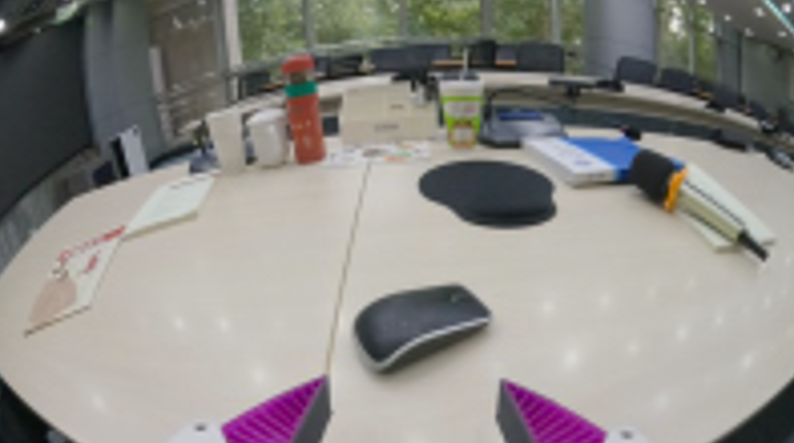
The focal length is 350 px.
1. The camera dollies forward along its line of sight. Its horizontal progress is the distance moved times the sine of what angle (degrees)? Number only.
62
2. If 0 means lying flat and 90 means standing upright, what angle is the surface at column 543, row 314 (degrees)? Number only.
0
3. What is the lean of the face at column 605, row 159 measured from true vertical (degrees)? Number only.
89
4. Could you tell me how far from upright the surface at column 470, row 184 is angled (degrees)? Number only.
90
